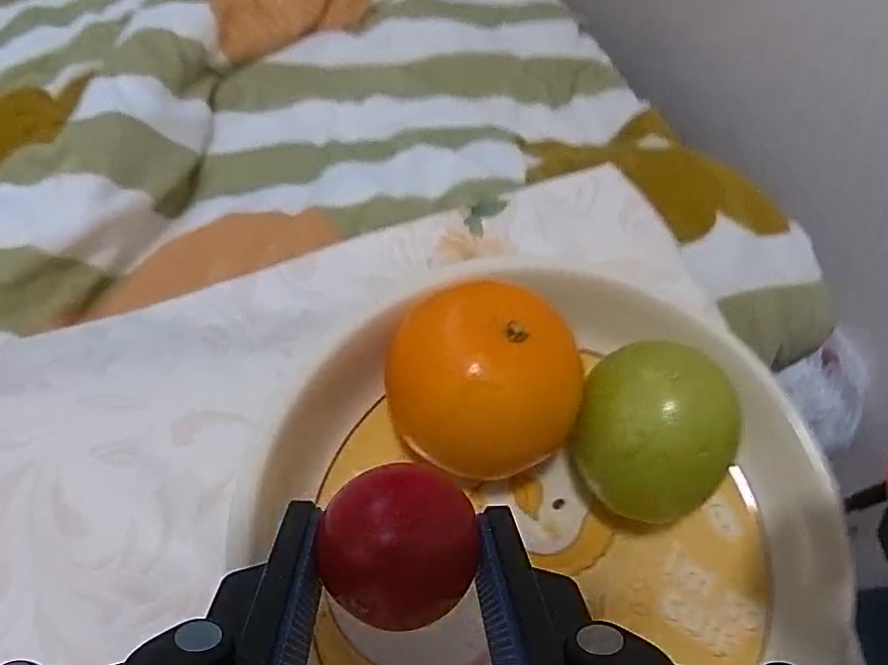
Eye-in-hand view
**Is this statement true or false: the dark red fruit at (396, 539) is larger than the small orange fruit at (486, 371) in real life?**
false

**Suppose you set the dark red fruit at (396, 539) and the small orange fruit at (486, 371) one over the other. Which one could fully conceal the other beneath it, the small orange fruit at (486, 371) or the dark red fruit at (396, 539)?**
the small orange fruit

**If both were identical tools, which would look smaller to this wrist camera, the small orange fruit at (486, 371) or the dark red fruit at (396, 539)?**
the small orange fruit

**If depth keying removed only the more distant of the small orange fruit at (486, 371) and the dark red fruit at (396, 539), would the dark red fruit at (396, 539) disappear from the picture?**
no

